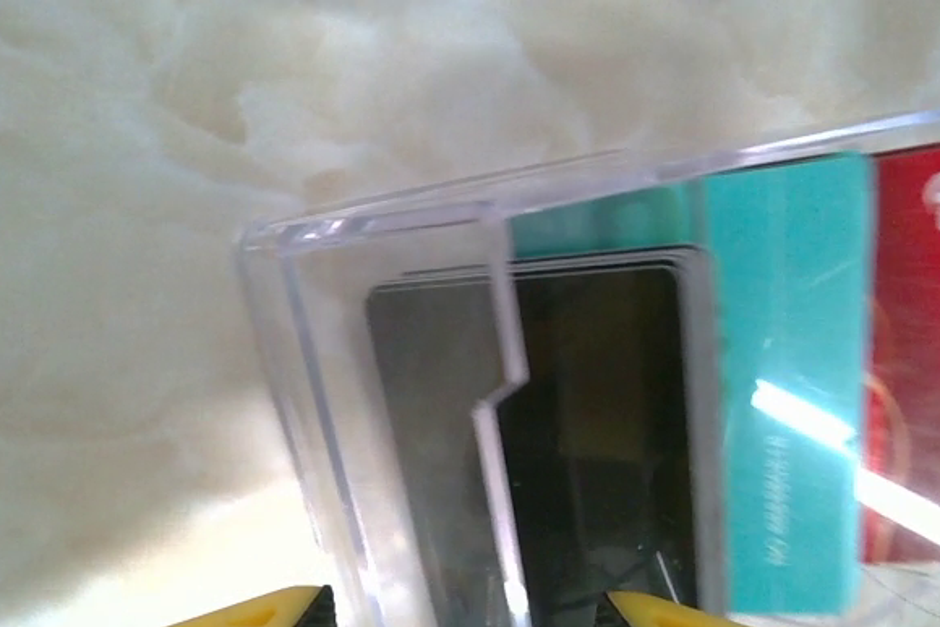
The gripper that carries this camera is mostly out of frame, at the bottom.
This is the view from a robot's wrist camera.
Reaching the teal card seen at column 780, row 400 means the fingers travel 5.5 centimeters right, 2.1 centimeters up and 3.0 centimeters forward.
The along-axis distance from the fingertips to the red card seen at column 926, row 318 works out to 4.4 centimeters.
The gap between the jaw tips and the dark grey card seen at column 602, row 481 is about 3.0 centimeters.
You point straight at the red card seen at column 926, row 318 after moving 8.7 centimeters right and 3.1 centimeters up.
